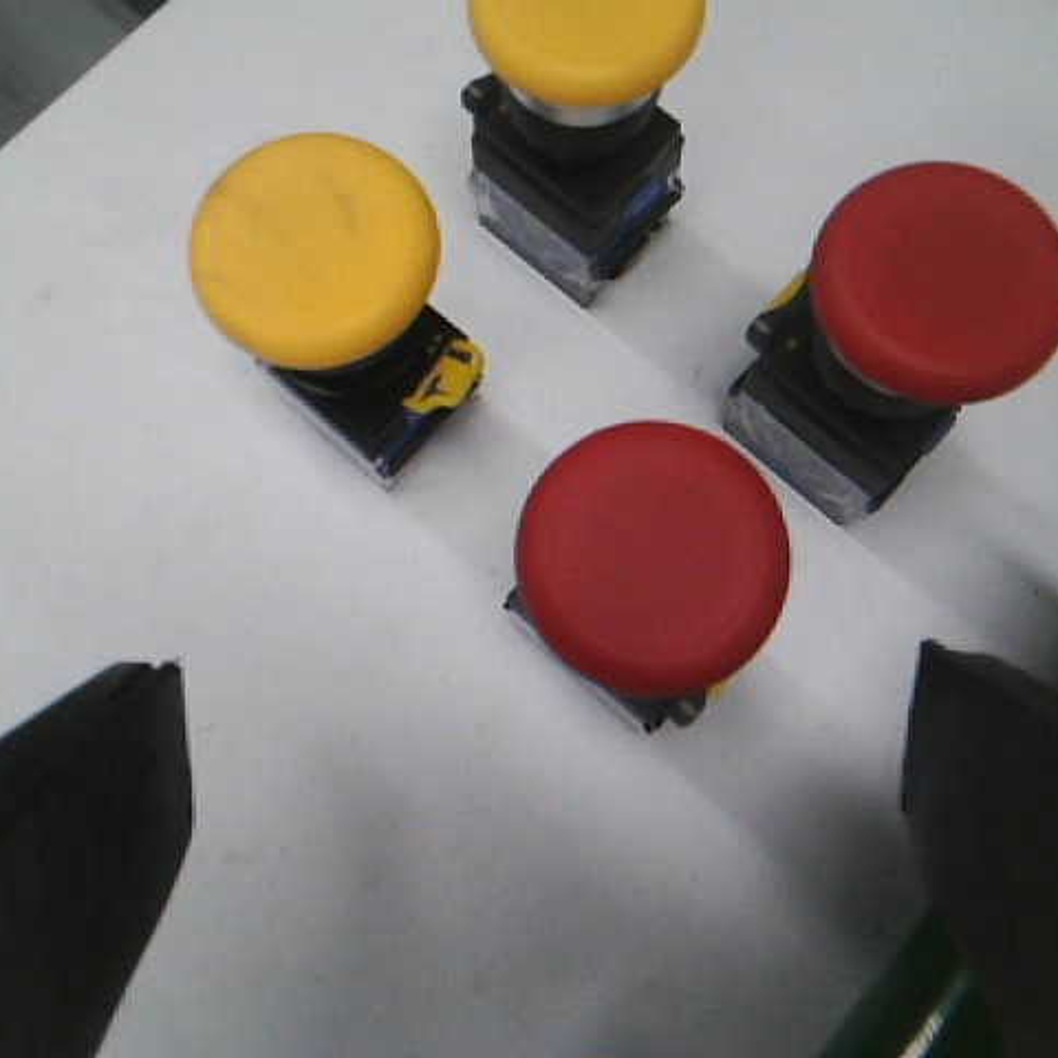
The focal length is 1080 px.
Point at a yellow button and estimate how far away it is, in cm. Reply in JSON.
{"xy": [316, 241], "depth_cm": 16.4}
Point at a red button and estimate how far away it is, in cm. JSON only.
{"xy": [649, 541], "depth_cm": 14.9}
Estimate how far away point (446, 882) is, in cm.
20.7
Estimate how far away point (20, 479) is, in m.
0.227
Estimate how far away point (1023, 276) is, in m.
0.160
